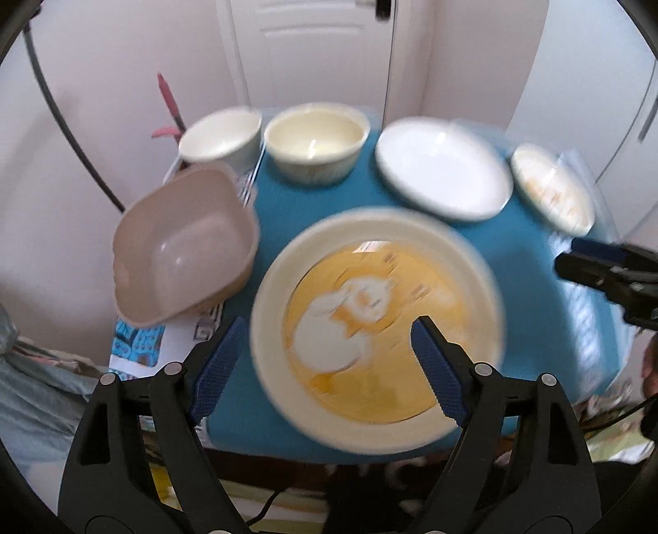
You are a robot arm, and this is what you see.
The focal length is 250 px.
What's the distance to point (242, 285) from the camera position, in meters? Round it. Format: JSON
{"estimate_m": 0.21}

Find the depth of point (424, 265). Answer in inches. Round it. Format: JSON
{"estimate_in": 9}

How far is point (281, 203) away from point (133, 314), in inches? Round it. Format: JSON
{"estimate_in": 7}

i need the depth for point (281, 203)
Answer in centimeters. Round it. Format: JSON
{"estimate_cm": 27}

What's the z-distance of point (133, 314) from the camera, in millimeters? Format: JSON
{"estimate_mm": 165}

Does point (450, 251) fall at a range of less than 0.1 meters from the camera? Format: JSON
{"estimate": false}

